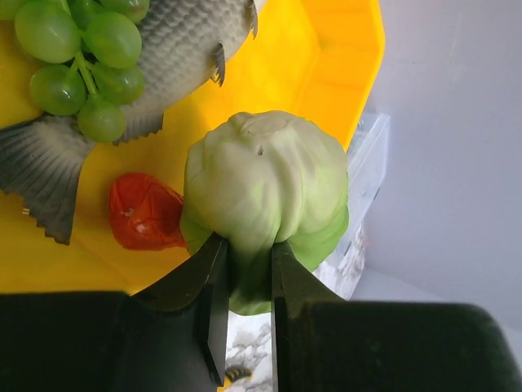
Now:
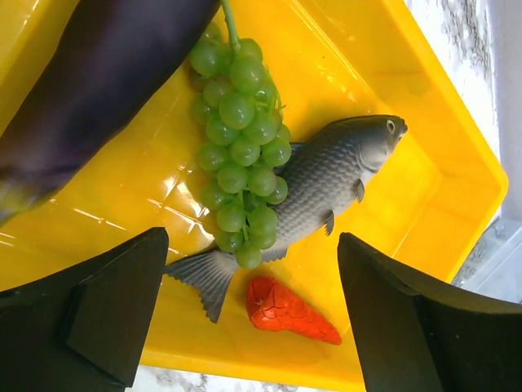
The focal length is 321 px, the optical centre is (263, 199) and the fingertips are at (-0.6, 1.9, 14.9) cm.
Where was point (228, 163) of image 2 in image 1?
out of view
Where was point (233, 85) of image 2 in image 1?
out of view
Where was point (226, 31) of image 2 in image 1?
out of view
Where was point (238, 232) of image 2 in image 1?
[73, 71]
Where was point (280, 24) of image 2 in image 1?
out of view
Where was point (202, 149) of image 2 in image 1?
out of view
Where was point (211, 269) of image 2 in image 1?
[38, 158]
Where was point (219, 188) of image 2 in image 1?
out of view
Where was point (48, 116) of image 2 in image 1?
out of view
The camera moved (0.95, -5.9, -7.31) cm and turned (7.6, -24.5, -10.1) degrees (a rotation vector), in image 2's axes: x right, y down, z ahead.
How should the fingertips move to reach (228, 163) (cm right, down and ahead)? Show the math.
Match in image 1: out of view, so can't triangulate
Depth by eye ≈ 18.9 cm
Right of the camera = (x - centre x) × depth / focal length = (228 - 263) × 18.9 / 321 = -2.1 cm
Down from the camera = (y - centre y) × depth / focal length = (163 - 199) × 18.9 / 321 = -2.1 cm
From the fingertips = (right, down, depth) - fingertips = (-2.1, -2.1, 18.9) - (-0.6, 1.9, 14.9) = (-1.5, -4.0, 4.0) cm
Would closing now pinch that exact spot? no
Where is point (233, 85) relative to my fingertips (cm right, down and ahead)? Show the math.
Match in image 1: out of view, so can't triangulate
Depth by eye ≈ 16.6 cm
Right of the camera = (x - centre x) × depth / focal length = (233 - 263) × 16.6 / 321 = -1.6 cm
Down from the camera = (y - centre y) × depth / focal length = (85 - 199) × 16.6 / 321 = -5.9 cm
From the fingertips = (right, down, depth) - fingertips = (-1.6, -5.9, 16.6) - (-0.6, 1.9, 14.9) = (-1.0, -7.8, 1.7) cm
Would closing now pinch that exact spot? no
